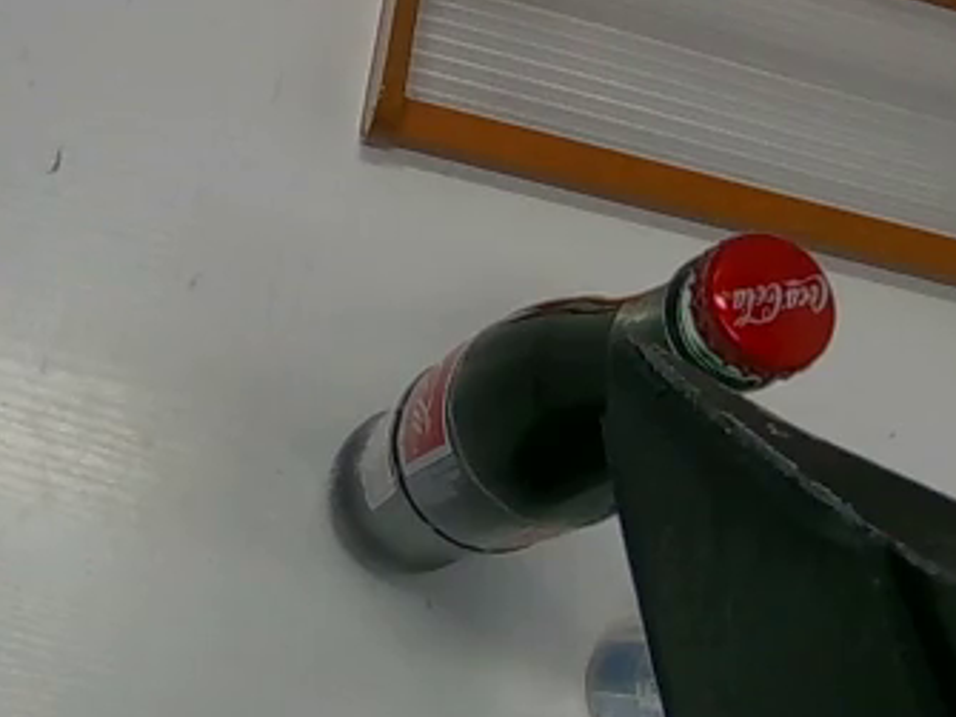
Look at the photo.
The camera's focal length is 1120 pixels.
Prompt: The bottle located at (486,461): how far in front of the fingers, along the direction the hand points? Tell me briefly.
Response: Still 55 mm.

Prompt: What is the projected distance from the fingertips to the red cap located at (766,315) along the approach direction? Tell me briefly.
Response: 36 mm or so.

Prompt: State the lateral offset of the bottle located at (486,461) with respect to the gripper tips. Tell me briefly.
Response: It comes to 46 mm to the right.

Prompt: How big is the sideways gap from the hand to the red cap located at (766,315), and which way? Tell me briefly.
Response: 85 mm to the right, more or less.

